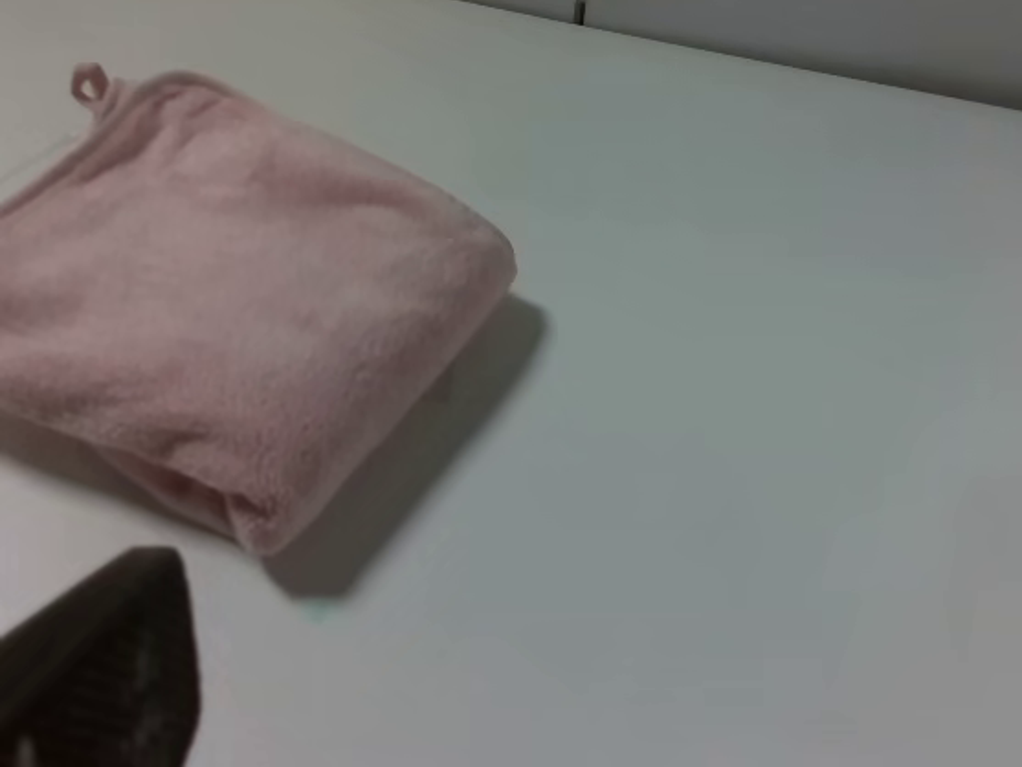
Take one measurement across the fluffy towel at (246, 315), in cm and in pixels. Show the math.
Physical span ≈ 17.3 cm
Opposite edges: (26, 193), (410, 406)
Span in pixels = √((410 - 26)² + (406 - 193)²) = 439 px
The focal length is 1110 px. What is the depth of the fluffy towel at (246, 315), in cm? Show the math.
Distance = focal length × physical span / span in pixels = 1110 × 17.3 / 439 = 43.7 cm
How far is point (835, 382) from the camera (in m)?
0.51
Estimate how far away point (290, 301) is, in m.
0.42
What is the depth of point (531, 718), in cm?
38.4
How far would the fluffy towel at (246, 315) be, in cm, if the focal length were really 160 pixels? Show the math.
Distance = focal length × physical span / span in pixels = 160 × 17.3 / 439 = 6.3 cm
